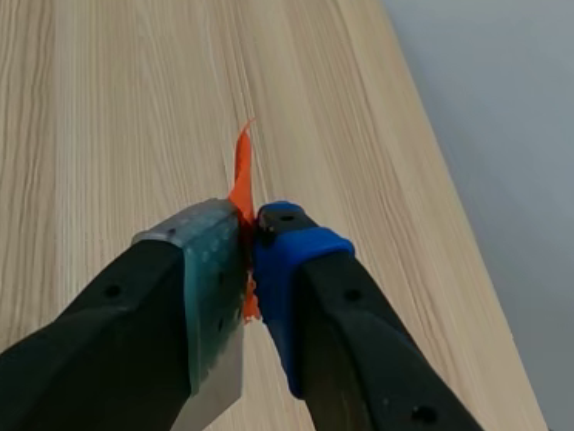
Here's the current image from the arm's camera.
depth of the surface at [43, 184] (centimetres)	47
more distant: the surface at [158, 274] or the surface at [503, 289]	surface at [503, 289]
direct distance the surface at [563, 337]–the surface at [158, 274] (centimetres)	113
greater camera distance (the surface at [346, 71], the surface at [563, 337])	surface at [563, 337]
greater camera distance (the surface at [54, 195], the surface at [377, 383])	surface at [54, 195]
